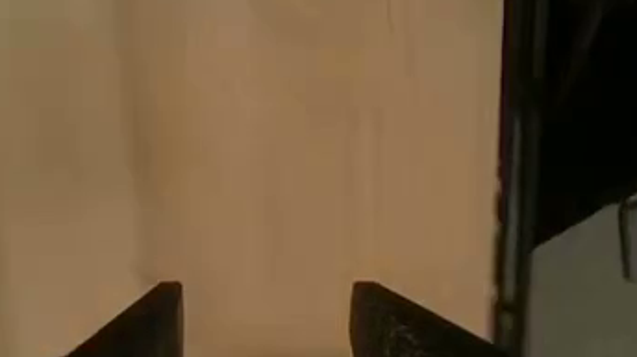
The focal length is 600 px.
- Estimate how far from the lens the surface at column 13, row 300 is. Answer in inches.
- 7.5 inches
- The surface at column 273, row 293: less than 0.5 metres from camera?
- yes
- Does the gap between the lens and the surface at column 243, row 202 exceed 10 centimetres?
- yes
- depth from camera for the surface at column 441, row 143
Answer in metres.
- 0.262 metres
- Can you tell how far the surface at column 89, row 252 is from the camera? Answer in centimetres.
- 20.1 centimetres
